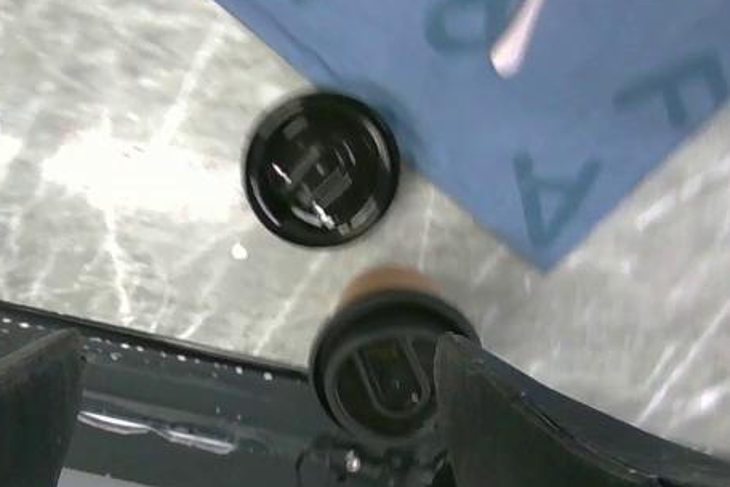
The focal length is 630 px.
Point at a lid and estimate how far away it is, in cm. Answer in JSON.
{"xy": [320, 160], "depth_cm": 36.6}
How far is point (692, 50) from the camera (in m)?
0.338
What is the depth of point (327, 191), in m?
0.372
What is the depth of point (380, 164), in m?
0.350
